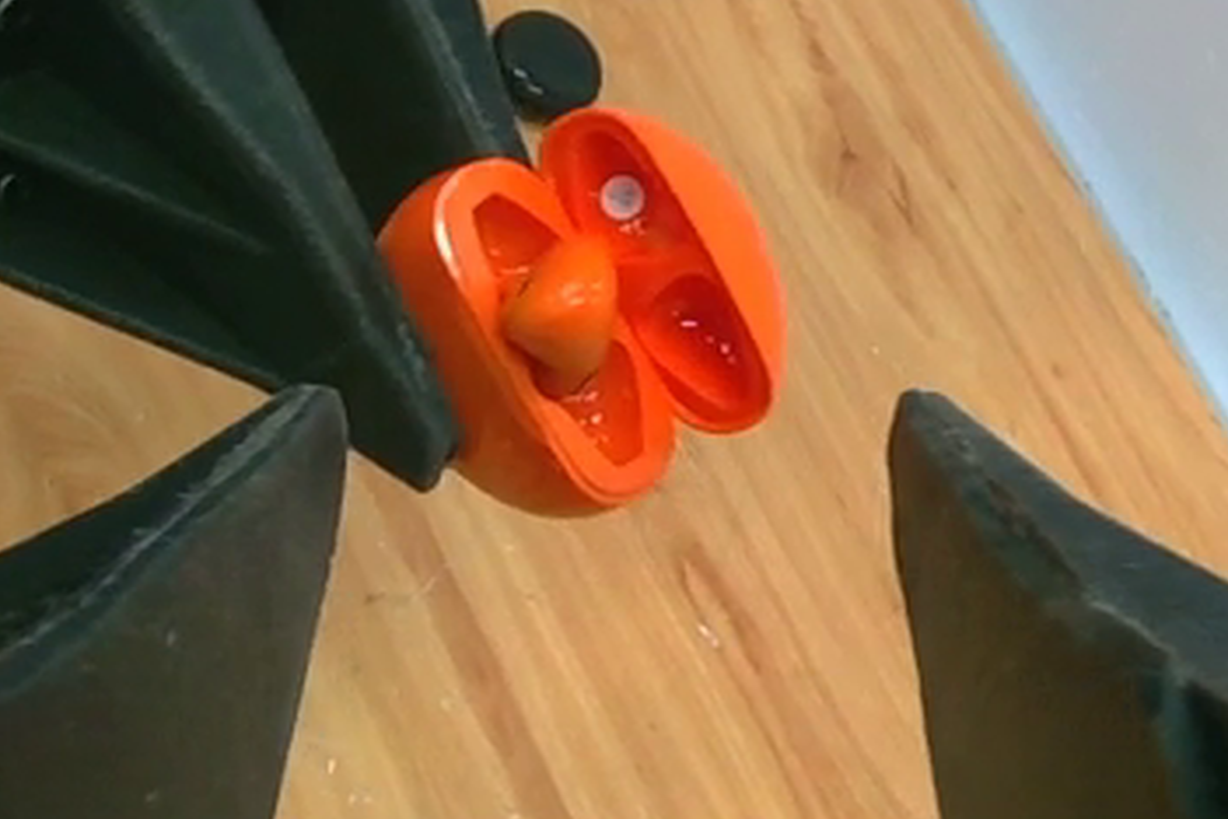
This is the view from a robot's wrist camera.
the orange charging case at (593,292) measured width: 4.5 cm
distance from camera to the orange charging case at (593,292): 16.8 cm
